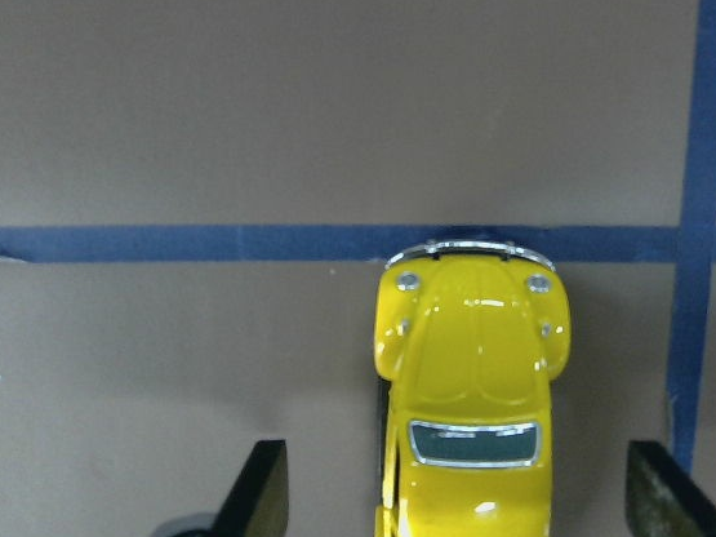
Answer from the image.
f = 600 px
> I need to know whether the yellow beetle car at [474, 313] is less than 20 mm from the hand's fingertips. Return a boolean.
False
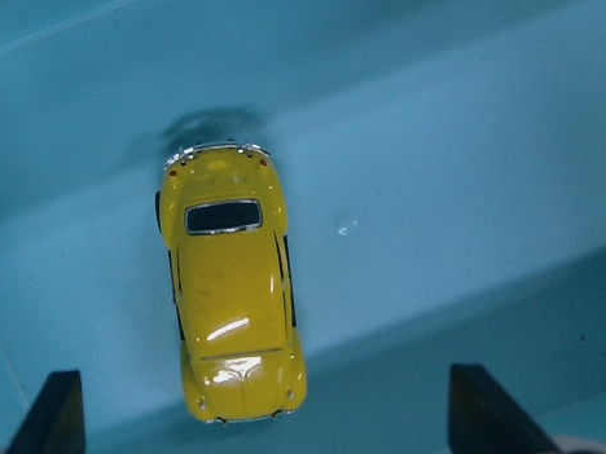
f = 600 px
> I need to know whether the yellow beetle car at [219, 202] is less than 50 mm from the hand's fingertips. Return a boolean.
False
